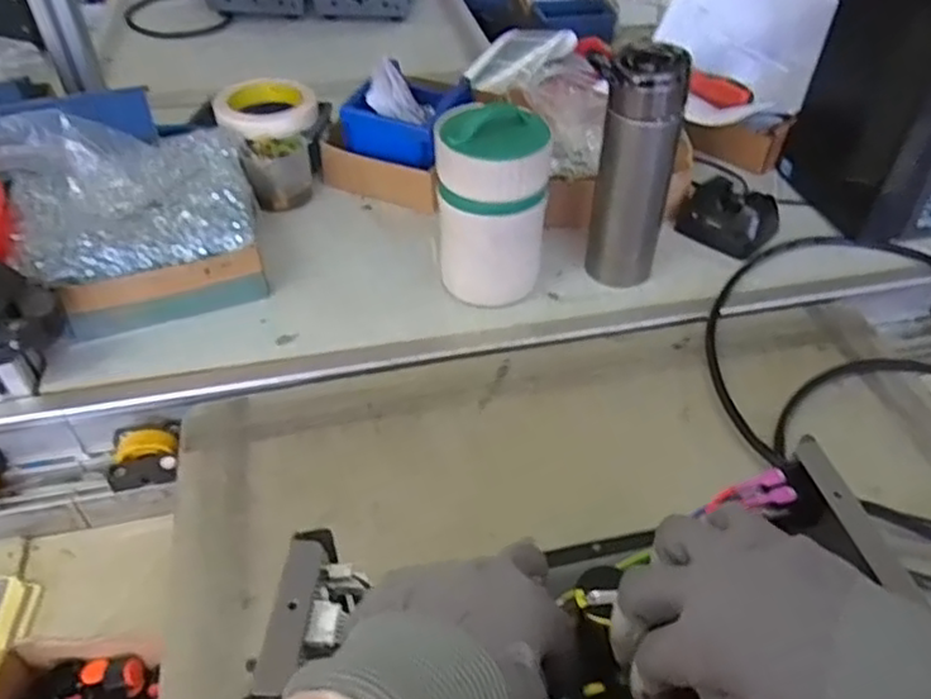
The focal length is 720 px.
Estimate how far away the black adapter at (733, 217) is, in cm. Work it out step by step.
Endpoints: (683, 201), (772, 238)
True span: about 9.9 cm
Span in the image = sqrt((772 - 683)^2 + (238 - 201)^2) = 96 px
Distance = focal length * true span / span in the image = 720 * 9.9 / 96 = 74.2 cm
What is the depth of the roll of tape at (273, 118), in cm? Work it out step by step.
Endpoints: (212, 110), (318, 105)
True span: about 11.5 cm
Span in the image = sqrt((318 - 212)^2 + (110 - 105)^2) = 106 px
Distance = focal length * true span / span in the image = 720 * 11.5 / 106 = 78.1 cm
